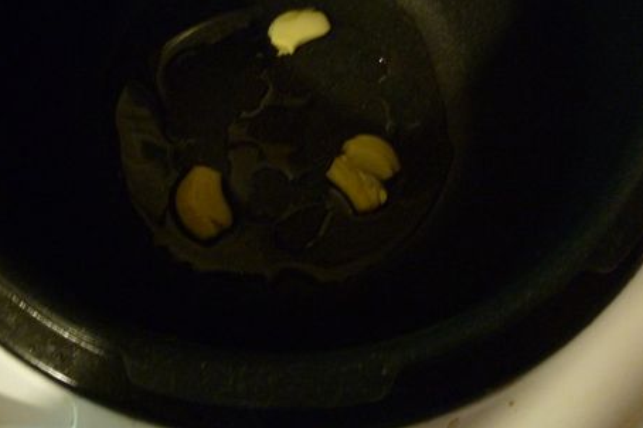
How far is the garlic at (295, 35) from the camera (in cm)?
39.3
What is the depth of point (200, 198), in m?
0.359
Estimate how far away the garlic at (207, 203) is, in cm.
36.7
